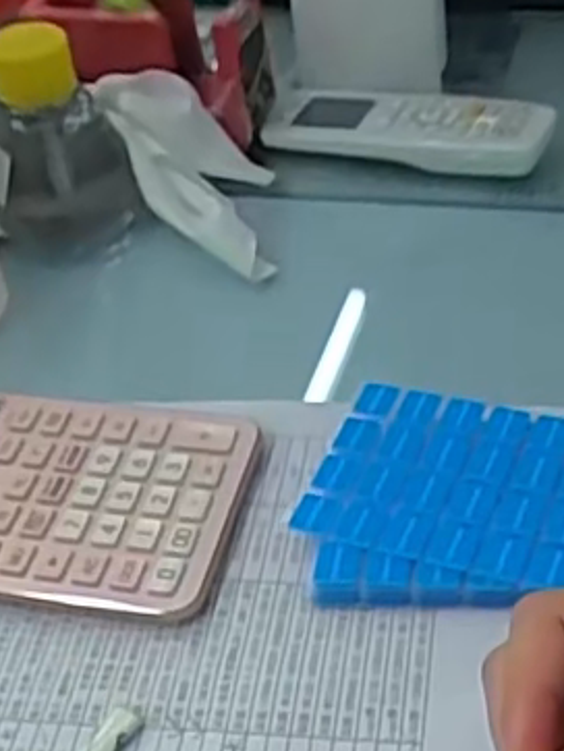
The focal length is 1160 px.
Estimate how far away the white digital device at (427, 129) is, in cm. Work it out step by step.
Endpoints: (266, 122), (548, 140)
Real size ≈ 15.8 cm
Apparent size = √((548 - 266)² + (140 - 122)²) = 283 px
Distance = focal length × real size / apparent size = 1160 × 15.8 / 283 = 64.8 cm
